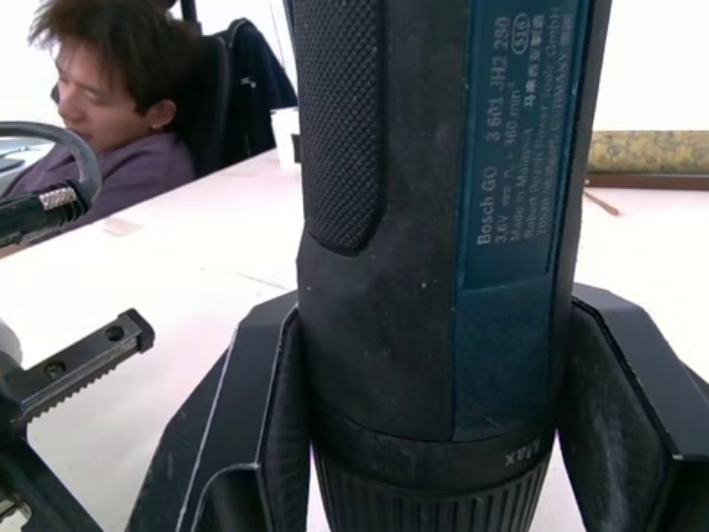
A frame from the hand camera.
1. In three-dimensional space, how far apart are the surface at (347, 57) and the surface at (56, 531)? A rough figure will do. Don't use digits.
Thirteen centimetres.
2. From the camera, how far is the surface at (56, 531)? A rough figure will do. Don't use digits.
Thirteen centimetres.
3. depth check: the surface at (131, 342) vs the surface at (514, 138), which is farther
The surface at (131, 342).
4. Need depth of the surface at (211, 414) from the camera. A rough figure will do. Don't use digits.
Six centimetres.
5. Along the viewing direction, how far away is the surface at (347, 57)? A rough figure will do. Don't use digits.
Six centimetres.
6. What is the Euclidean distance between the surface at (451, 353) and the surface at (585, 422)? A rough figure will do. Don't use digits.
Two centimetres.
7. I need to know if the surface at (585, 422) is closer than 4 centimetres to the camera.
No.
